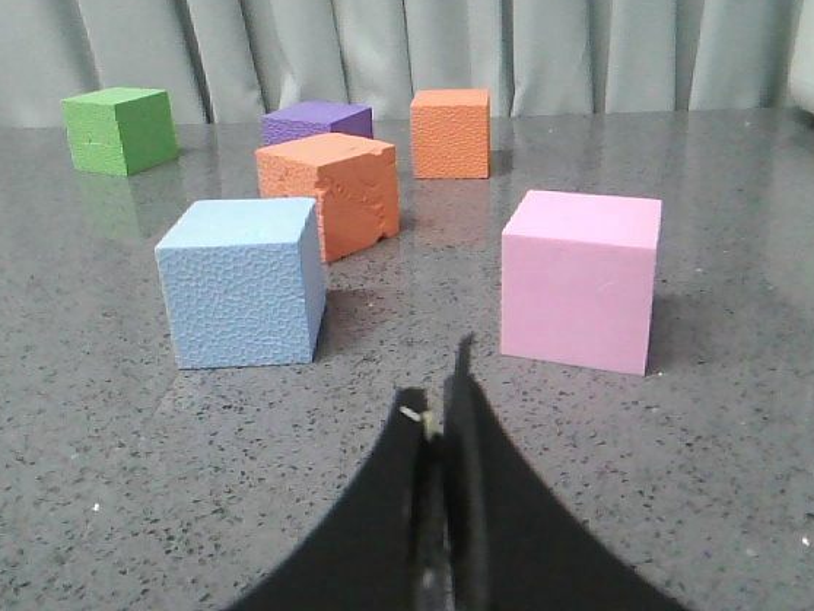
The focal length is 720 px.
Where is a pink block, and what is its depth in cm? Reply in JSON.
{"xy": [579, 253], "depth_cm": 29.2}
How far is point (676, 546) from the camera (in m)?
0.219
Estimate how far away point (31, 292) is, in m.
0.402
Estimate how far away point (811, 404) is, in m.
0.282
